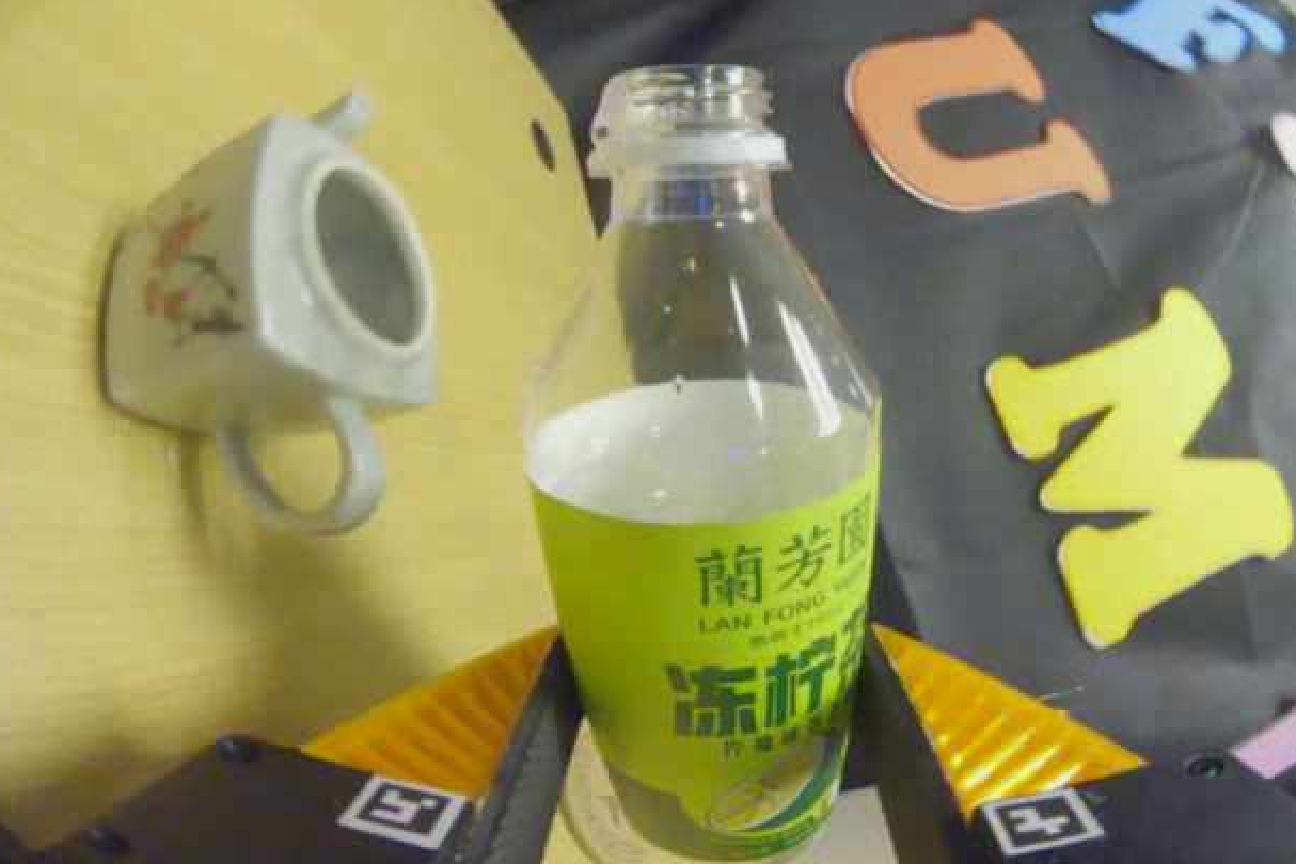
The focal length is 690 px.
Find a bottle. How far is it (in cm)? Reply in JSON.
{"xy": [703, 400], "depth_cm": 9.6}
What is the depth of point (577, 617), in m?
0.105
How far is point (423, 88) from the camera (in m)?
0.351
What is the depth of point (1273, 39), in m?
0.903
